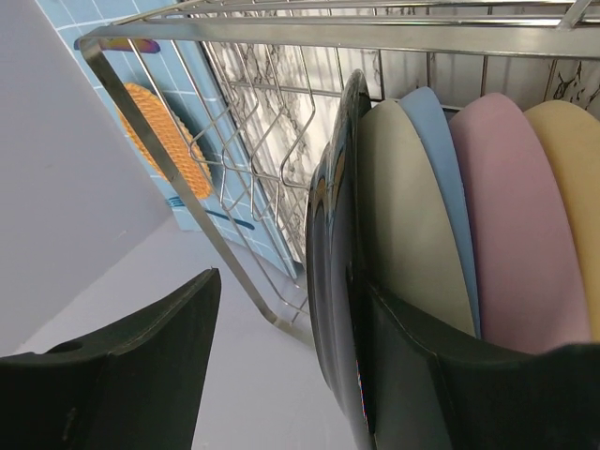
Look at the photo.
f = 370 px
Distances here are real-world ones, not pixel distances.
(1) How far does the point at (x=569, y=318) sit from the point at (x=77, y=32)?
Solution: 59.5 cm.
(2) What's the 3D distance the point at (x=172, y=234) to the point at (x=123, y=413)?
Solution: 69.8 cm.
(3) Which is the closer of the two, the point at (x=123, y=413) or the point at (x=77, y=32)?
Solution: The point at (x=123, y=413).
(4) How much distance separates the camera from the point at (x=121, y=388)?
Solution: 6.7 cm.
